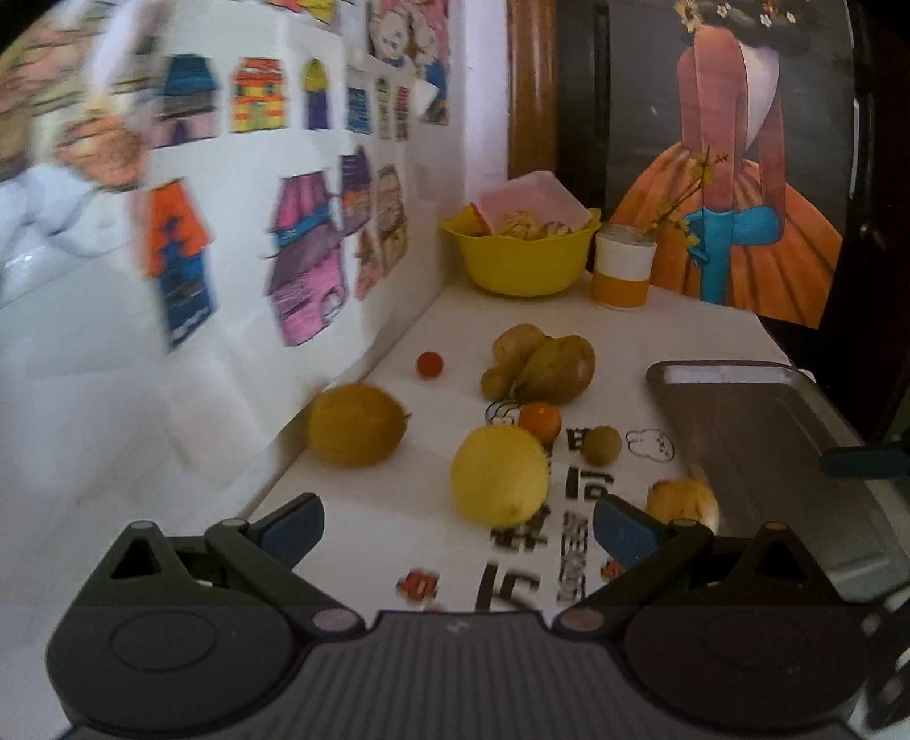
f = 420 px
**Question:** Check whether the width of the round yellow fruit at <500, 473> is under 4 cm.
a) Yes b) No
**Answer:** b) No

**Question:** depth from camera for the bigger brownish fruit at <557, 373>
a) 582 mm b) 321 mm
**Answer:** b) 321 mm

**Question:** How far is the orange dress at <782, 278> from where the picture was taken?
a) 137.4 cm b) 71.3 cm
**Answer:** b) 71.3 cm

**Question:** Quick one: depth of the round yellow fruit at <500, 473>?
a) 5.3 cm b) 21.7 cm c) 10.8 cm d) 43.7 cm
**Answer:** b) 21.7 cm

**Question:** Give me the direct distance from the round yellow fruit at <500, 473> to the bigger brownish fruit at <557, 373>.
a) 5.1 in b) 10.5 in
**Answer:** a) 5.1 in

